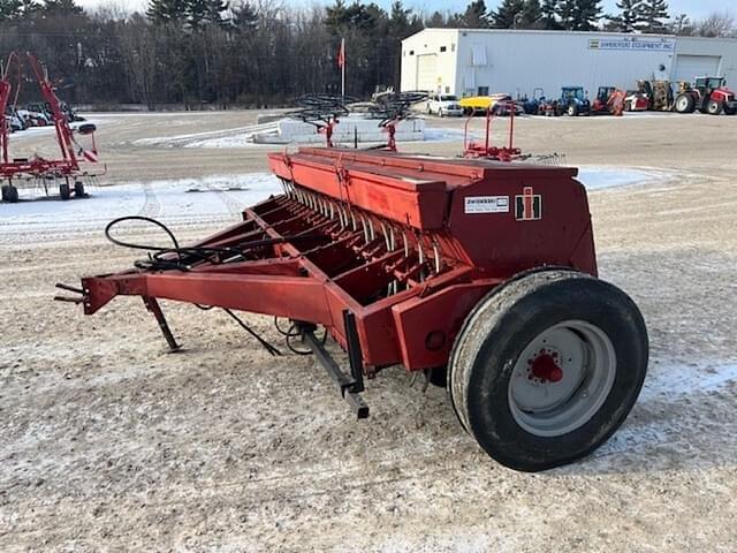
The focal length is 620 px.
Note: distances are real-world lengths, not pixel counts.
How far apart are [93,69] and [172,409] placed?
70.1 meters

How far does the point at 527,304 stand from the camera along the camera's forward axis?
254 centimetres

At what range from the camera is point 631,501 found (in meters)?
2.58

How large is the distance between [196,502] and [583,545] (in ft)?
5.10

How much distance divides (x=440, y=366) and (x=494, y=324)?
452mm

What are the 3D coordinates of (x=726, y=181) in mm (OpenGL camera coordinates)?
(7060, 1876, -12148)

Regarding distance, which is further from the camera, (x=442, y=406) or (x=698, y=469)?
(x=442, y=406)

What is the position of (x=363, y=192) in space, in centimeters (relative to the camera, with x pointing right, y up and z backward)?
(-3, 44, -322)

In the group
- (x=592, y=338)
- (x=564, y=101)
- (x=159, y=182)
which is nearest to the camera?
(x=592, y=338)

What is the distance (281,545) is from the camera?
2336 mm

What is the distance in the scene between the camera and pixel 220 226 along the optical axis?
319 inches

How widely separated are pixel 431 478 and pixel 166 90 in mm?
67034

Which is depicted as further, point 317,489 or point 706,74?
point 706,74

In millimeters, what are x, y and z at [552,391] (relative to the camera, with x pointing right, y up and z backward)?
(869, -542, -2910)

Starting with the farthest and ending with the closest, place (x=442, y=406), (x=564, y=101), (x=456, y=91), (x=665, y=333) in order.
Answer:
(x=456, y=91) → (x=564, y=101) → (x=665, y=333) → (x=442, y=406)

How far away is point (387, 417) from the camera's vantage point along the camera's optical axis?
3229mm

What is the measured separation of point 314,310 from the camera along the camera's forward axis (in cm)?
316

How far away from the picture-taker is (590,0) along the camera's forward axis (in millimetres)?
74375

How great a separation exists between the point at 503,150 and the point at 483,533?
11991mm

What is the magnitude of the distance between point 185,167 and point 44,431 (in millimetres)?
13025

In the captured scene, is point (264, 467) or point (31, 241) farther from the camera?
point (31, 241)

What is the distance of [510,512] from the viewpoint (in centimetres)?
252

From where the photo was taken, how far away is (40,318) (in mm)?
4691
